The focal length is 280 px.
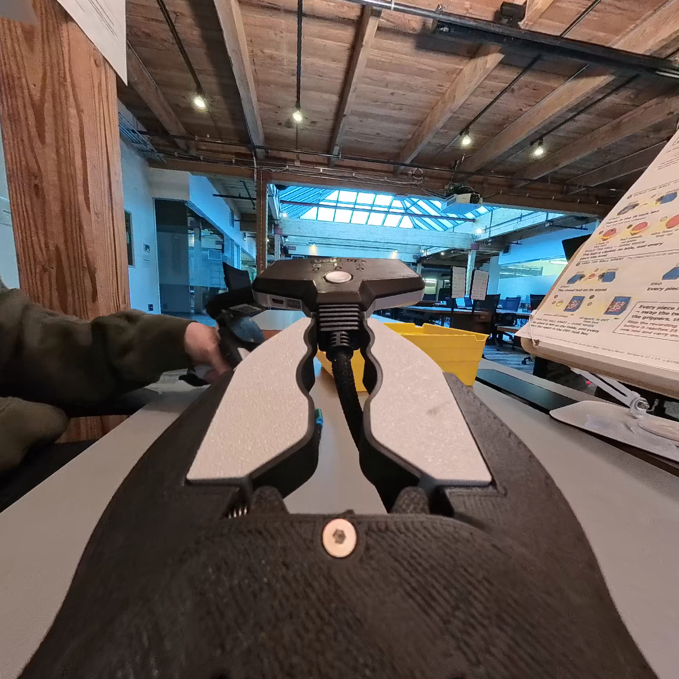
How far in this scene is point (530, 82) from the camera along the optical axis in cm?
333.3

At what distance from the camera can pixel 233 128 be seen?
449.1 centimetres

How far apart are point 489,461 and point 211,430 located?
0.226 ft

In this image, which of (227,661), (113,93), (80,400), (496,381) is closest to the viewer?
(227,661)

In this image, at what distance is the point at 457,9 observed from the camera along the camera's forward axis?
99.32 inches

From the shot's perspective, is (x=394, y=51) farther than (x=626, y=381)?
Yes

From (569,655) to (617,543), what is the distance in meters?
0.252

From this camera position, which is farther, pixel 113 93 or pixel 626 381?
pixel 113 93

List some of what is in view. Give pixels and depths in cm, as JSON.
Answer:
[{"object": "yellow bin", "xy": [441, 349], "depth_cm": 51.0}, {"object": "black HDMI switch", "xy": [338, 285], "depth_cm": 15.0}, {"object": "stand", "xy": [610, 420], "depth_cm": 41.0}]

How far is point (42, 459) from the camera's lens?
295mm

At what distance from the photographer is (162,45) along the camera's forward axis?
10.024ft

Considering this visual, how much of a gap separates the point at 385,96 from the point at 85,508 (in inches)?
190.28

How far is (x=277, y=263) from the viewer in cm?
17.6

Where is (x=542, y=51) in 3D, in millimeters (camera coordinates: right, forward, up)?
(1729, 2428, 2458)

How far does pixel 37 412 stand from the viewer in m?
0.295

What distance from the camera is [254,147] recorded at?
14.677ft

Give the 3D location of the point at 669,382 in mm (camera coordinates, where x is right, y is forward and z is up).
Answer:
(313, 270, -40)

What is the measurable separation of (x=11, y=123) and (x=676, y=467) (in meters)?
1.354
